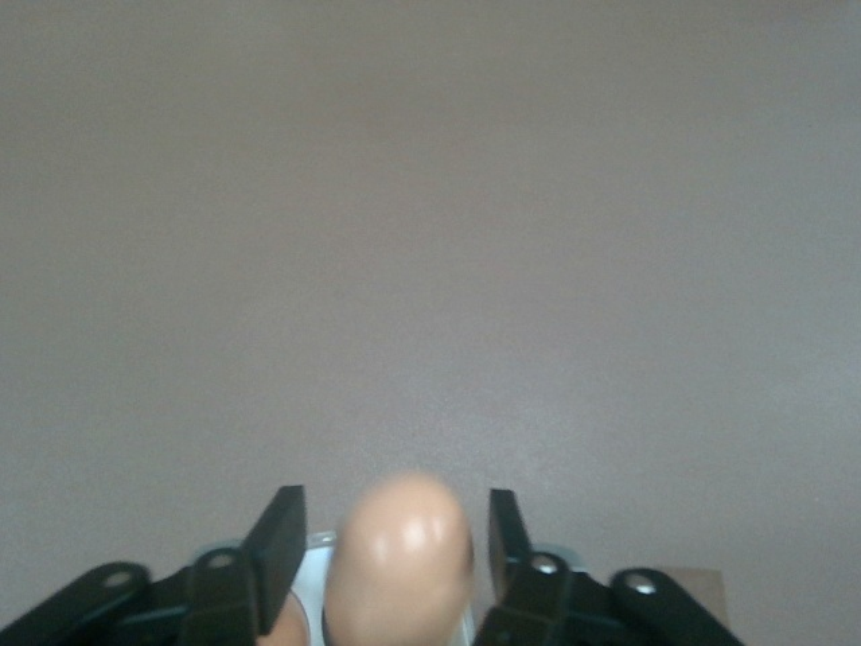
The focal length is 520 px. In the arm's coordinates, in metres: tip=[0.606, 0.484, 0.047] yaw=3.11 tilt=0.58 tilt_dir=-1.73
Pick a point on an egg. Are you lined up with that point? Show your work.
Egg: pixel (398, 584)
Where the gripper would land: (399, 514)
Error right in the image ≈ 0.000 m
Error up in the image ≈ -0.020 m
Image right, in the arm's axes = (cos(yaw), sin(yaw)) = (cos(3.11), sin(3.11)) = (-1.000, 0.032)
Image up, in the arm's axes = (-sin(yaw), cos(yaw)) = (-0.032, -1.000)
Move = error right * image right + error up * image up = 0.000 * (-1.000, 0.032) + (-0.020) * (-0.032, -1.000) = (0.001, 0.020) m
New position = tip + move = (0.606, 0.484) + (0.001, 0.020) = (0.607, 0.504) m
Length of the move = sqrt(0.001^2 + 0.020^2) = 0.02002 m
Lined up (within 0.02 m)? 0.02002 >= 0.02, so no
